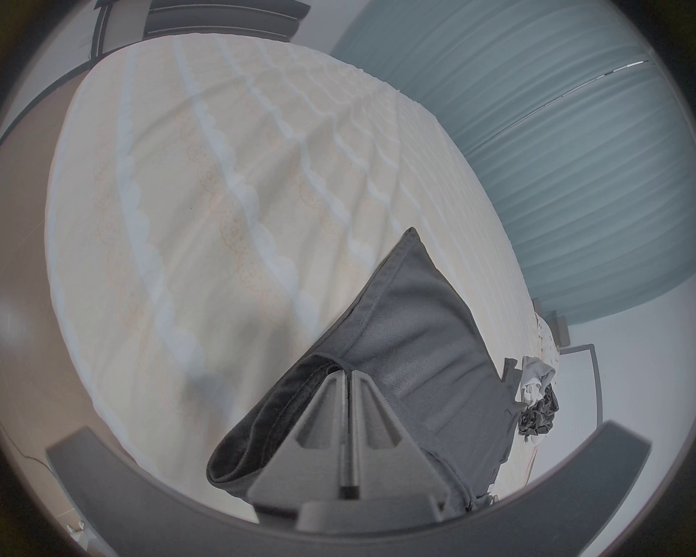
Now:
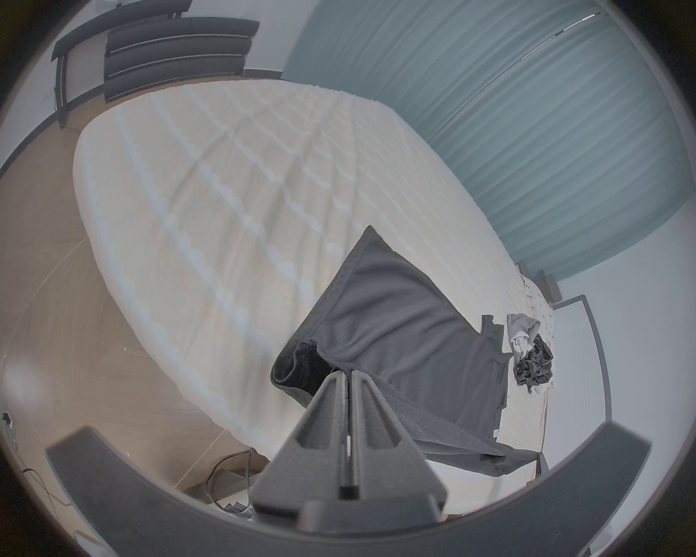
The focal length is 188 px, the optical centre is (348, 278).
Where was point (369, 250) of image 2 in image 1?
[408, 262]
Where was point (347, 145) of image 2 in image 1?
[390, 131]
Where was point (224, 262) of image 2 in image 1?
[176, 240]
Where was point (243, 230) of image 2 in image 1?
[223, 193]
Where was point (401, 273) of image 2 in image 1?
[441, 300]
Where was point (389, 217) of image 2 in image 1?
[431, 223]
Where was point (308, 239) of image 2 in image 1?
[325, 228]
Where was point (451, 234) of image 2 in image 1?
[487, 259]
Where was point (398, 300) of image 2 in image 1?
[434, 338]
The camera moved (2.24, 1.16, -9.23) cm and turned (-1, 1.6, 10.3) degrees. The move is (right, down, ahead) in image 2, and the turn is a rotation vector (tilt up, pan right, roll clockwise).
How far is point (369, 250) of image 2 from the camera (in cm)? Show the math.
Match in image 1: (408, 262)
Lens distortion: small
Without the rotation = (408, 262) rotated by (1, -1.6, -10.3) degrees = (398, 249)
Shift in x = 398 - 369 = 29 px
Pixels from centre = 398 - 348 = 50 px
Depth = (focal length * move right - pixels from centre * move ahead) / shift = (188 * 2.24 - 50 * (-9.23)) / 29 = (421.12 - (-461.5)) / 29 = 882.62 / 29 = 30.4 cm
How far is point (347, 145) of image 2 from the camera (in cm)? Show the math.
Match in image 1: (390, 131)
Lens distortion: too large to triangulate
Depth ~ 41.0 cm
